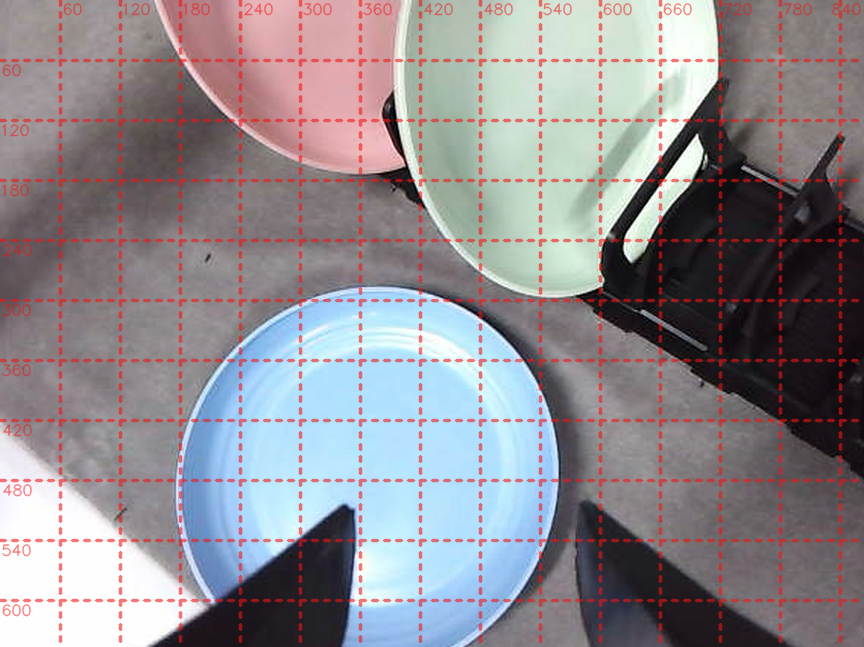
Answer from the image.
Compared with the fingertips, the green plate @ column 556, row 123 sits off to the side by five centimetres to the right.
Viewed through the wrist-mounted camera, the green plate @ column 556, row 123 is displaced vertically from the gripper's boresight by six centimetres up.
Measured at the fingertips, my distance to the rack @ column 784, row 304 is thirty centimetres.
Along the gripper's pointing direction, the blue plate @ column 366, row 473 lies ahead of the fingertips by twenty-two centimetres.
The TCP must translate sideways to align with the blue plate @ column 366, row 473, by five centimetres to the left.
